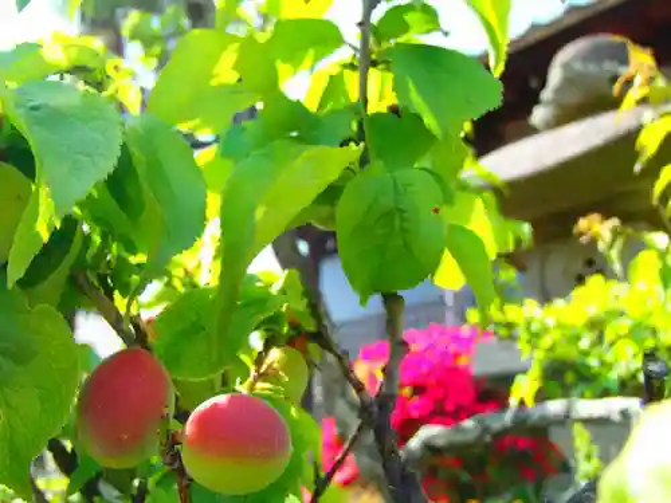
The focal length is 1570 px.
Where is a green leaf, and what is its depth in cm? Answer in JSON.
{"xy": [269, 208], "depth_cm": 53.0}
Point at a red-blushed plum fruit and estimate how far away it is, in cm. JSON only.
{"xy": [124, 408], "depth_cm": 57.3}
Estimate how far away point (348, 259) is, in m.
0.556
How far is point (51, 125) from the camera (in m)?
0.485
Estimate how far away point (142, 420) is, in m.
0.578
